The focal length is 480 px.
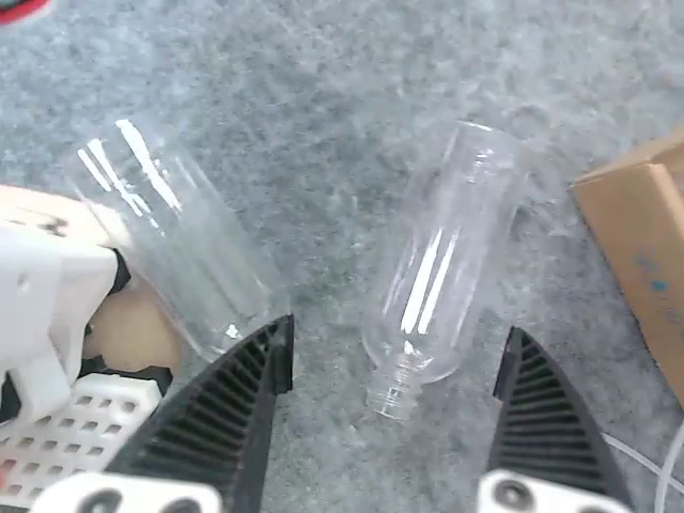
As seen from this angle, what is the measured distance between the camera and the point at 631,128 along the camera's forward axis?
0.738 ft

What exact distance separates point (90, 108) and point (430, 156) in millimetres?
150

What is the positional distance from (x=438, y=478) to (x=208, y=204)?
155mm

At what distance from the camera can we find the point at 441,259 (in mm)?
216

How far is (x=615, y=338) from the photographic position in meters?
0.22

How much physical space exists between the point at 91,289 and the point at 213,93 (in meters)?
0.10

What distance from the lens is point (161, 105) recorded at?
0.693 feet

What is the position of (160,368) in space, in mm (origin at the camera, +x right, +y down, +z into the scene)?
(-80, 46, 202)

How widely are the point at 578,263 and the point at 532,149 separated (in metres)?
0.06

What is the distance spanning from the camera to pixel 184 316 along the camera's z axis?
0.21m

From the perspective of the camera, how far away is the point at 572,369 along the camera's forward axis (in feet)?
0.71

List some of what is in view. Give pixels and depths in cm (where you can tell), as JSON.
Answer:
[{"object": "clear bottle", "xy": [434, 283]}, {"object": "grey worktop", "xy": [320, 139], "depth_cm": 21.6}]

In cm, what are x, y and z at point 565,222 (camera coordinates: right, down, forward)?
(9.7, -1.6, 22.0)

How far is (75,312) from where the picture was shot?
0.16m

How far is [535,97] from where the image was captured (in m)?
0.22
